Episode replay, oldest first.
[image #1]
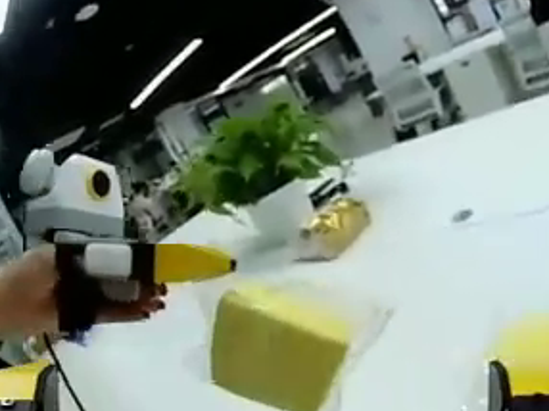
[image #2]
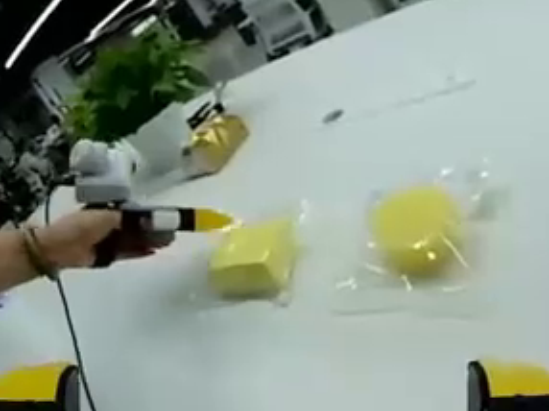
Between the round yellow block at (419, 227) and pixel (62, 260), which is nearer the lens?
the round yellow block at (419, 227)
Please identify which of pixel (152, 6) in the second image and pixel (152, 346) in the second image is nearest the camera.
pixel (152, 346) in the second image
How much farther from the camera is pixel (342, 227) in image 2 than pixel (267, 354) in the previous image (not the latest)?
21.6 cm
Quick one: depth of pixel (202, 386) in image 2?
about 35.6 cm
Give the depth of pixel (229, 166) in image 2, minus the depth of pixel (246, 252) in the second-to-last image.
-32.4 cm
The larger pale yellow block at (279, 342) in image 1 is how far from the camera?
about 21.7 cm
